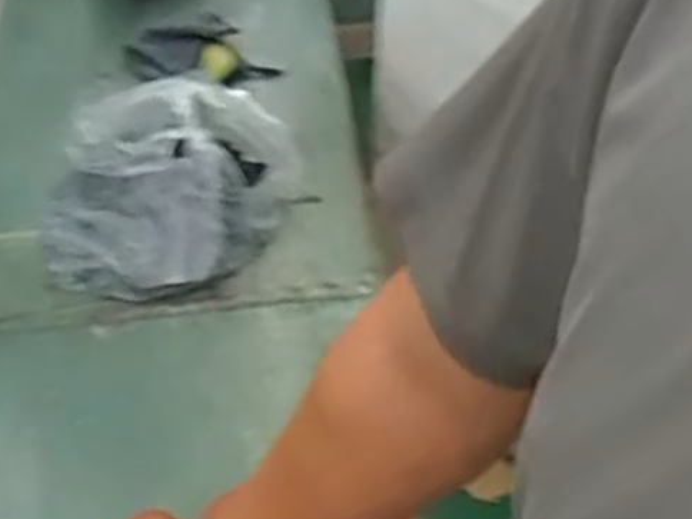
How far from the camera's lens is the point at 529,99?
15.45 inches

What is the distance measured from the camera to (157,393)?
40.08 inches

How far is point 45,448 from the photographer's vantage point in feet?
3.203

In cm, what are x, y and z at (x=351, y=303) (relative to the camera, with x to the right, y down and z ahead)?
(0.1, 4.6, 108.8)

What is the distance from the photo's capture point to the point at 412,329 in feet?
1.608

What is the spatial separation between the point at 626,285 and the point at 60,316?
0.906 meters

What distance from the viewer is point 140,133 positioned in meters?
1.114

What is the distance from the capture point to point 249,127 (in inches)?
44.99

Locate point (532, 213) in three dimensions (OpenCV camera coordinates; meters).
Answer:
(0.066, -0.016, 0.400)

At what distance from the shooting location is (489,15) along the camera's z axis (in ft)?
4.917

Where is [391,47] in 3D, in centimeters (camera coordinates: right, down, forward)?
(5.5, -28.6, 146.2)

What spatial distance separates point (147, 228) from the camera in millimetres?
1095

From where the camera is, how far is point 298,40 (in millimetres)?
1436
